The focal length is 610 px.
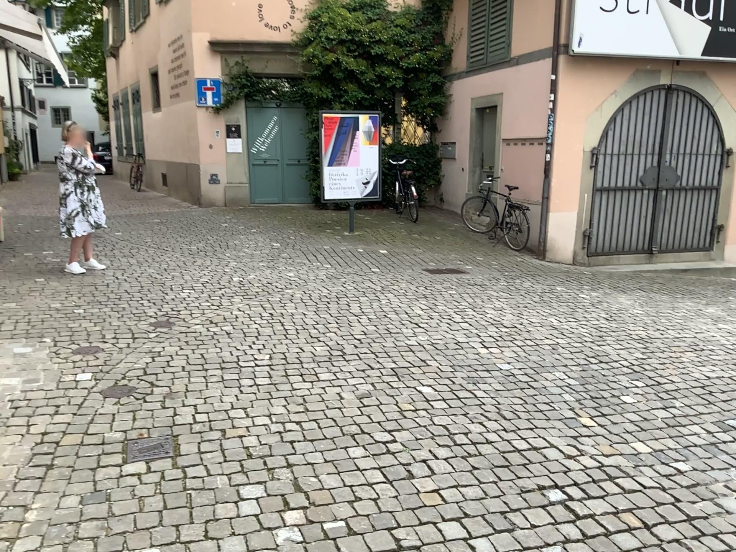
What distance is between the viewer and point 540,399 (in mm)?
3842

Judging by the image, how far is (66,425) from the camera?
3152 millimetres

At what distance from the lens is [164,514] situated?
2.42 metres

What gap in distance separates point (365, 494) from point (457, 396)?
1.30 m

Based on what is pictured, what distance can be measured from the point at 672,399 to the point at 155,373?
336 cm

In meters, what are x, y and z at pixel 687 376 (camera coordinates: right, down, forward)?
(2.36, 0.73, 4.43)

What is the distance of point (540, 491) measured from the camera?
2744 millimetres

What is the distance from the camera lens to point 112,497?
99.6 inches

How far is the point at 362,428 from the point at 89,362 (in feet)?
6.53

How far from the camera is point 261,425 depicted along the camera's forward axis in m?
3.24

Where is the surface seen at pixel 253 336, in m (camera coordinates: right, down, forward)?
(-0.85, 0.47, 4.78)

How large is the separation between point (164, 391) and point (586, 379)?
9.23 feet

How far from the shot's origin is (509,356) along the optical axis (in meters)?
4.65

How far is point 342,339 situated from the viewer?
4.84m

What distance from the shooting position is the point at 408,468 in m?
2.88

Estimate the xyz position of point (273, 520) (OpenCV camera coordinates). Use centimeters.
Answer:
(-35, 96, 241)

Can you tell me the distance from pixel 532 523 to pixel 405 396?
134cm
